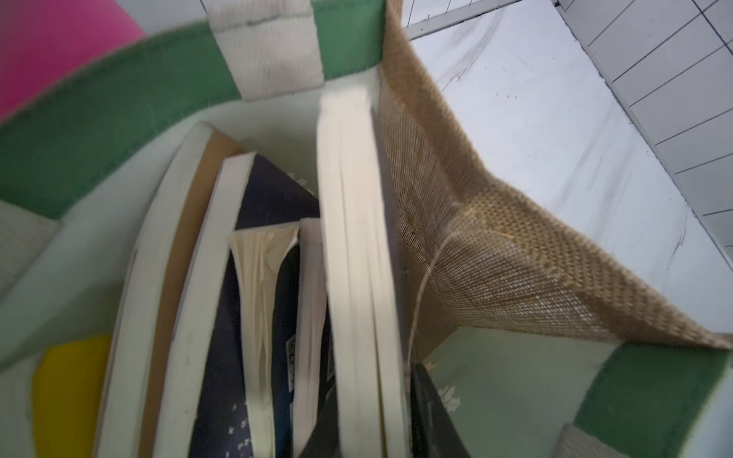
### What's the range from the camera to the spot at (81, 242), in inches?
approximately 3.6 in

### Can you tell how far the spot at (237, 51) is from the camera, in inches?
approximately 3.4 in

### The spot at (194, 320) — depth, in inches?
approximately 3.4 in

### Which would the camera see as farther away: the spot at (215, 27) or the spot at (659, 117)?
the spot at (659, 117)

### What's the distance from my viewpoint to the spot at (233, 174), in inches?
approximately 4.0 in

